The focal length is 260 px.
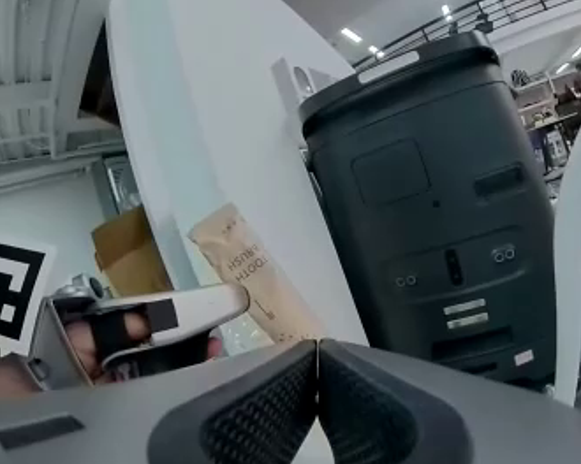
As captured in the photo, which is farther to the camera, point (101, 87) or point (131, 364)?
point (101, 87)

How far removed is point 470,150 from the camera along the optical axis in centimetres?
45.9

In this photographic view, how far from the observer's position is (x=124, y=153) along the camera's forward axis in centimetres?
196.0

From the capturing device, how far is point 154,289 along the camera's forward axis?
54.06 inches

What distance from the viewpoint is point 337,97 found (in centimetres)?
50.1

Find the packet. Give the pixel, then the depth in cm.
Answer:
(240, 271), 21.5 cm

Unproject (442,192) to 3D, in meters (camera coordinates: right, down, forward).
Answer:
(0.321, -0.082, 0.502)

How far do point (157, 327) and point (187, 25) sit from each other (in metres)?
0.54

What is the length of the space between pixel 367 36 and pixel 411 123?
19.964ft

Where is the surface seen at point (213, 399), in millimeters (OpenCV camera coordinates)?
(-22, 47, 68)

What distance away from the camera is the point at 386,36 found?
15.434ft

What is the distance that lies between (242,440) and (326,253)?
525mm

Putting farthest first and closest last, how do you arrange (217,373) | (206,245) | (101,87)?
(101,87) > (206,245) > (217,373)

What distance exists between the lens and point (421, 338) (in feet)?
1.96

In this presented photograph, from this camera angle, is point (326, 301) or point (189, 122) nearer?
point (189, 122)

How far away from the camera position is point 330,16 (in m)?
4.55

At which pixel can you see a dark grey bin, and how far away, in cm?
(435, 218), 52.0 cm

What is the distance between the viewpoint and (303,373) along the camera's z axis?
98 millimetres

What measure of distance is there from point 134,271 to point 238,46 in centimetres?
125.6
